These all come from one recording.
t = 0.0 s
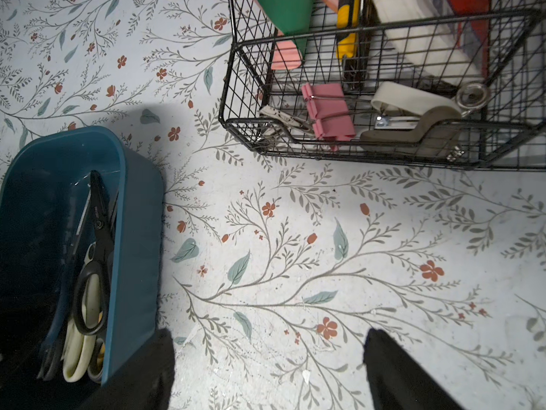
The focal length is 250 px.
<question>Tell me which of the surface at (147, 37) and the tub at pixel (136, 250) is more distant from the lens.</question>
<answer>The surface at (147, 37) is further away.</answer>
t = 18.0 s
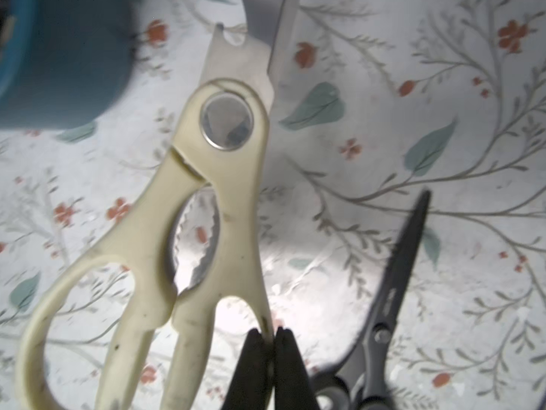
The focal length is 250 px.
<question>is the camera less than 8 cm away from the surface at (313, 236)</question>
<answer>No.</answer>
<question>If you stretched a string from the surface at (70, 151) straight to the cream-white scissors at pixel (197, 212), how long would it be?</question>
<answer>About 7.9 cm apart.</answer>
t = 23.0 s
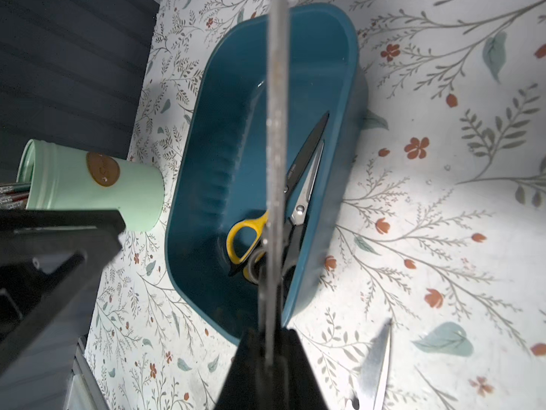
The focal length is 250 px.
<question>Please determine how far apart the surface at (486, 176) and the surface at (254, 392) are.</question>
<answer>Estimated: 18.4 cm.</answer>
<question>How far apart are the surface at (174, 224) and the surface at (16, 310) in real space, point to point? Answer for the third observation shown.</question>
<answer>Looks like 15.2 cm.</answer>
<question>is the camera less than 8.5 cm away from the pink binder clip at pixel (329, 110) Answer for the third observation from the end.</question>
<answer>No.</answer>
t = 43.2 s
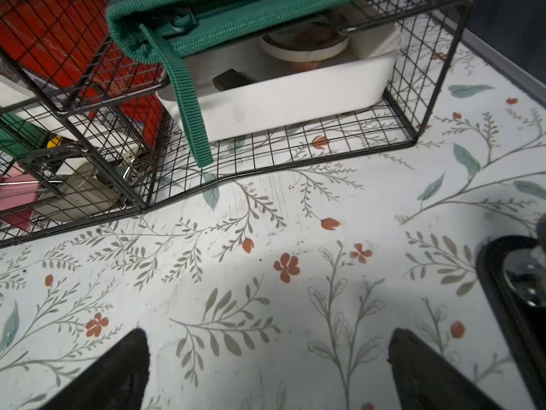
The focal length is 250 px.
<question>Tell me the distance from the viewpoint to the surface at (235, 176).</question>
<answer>Its depth is about 21.0 cm.</answer>
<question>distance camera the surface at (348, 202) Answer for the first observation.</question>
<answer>The surface at (348, 202) sits about 22.0 cm away.</answer>
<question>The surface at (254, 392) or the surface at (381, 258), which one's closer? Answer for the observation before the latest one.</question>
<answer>It looks like the surface at (254, 392) is nearer.</answer>
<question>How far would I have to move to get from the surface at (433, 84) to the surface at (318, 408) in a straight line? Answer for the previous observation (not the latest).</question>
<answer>They're about 21.1 cm apart.</answer>
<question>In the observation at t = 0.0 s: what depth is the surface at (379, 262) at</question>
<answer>Approximately 20.6 cm.</answer>
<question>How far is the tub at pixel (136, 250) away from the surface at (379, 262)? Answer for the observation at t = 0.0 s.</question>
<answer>Estimated: 20.4 cm.</answer>
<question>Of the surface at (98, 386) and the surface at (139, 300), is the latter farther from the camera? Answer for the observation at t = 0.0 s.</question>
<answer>No.</answer>
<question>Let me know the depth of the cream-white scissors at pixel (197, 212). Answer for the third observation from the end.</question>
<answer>That's 14.2 cm.</answer>
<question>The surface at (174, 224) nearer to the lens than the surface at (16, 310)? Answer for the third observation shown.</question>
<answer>No.</answer>
